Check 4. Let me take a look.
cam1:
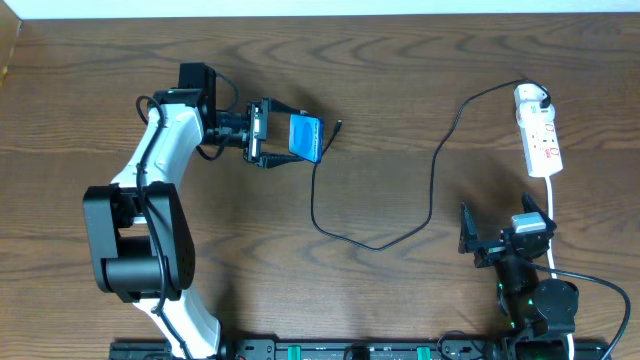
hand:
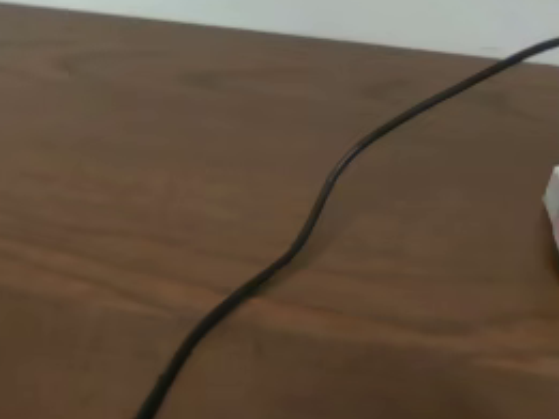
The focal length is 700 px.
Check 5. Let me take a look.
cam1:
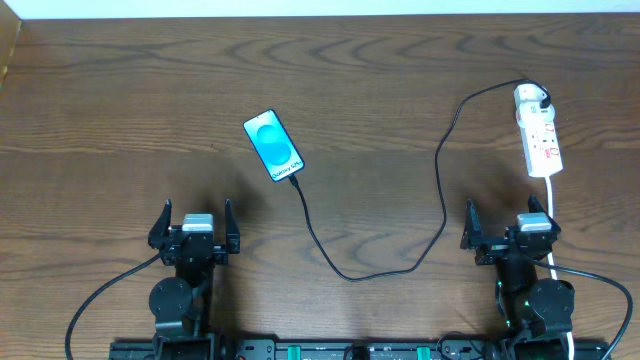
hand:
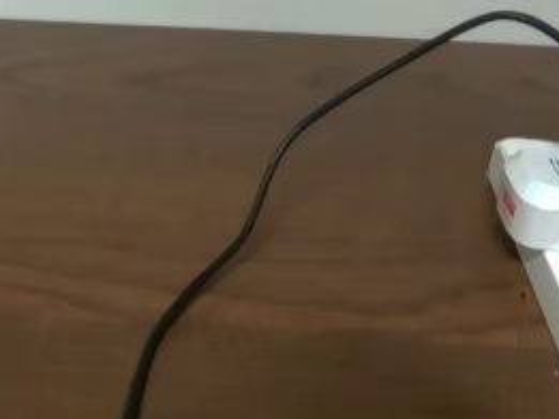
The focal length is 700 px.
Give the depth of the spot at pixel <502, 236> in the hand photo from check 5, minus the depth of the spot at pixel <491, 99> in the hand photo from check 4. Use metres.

-0.150

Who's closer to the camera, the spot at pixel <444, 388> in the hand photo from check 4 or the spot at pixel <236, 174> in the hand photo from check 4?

spot at pixel <444, 388> in the hand photo from check 4

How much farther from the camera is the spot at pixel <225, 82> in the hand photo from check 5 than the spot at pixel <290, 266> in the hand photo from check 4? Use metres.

0.154

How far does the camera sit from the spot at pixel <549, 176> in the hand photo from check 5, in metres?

0.328

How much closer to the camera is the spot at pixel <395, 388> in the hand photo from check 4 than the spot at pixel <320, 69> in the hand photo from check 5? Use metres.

0.232

